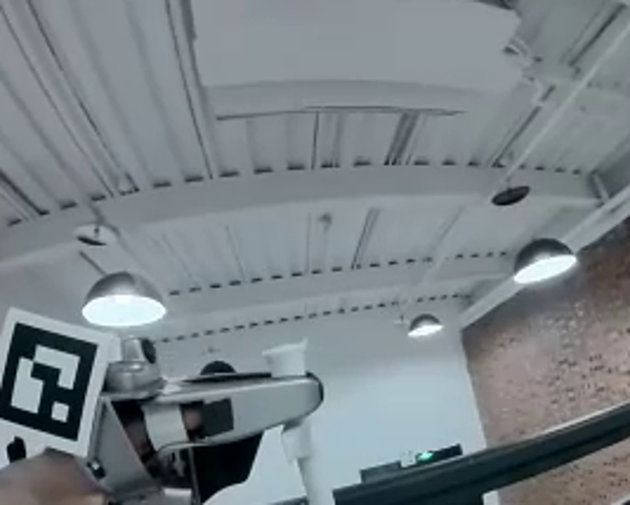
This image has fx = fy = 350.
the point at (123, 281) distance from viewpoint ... 6.7 feet.
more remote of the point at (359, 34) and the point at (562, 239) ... The point at (562, 239).
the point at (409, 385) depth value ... 18.3 feet.
